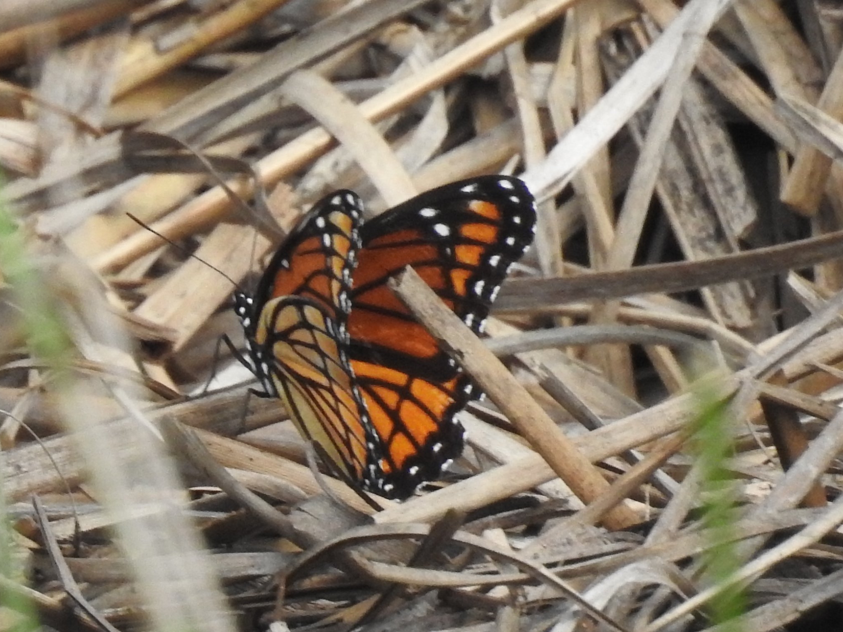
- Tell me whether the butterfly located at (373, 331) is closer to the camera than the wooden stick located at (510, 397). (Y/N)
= N
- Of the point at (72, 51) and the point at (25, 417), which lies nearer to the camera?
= point at (25, 417)
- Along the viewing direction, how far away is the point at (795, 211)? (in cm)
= 31.7
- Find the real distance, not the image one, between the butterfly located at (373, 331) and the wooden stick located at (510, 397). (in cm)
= 5.6
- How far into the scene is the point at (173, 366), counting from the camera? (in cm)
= 31.6
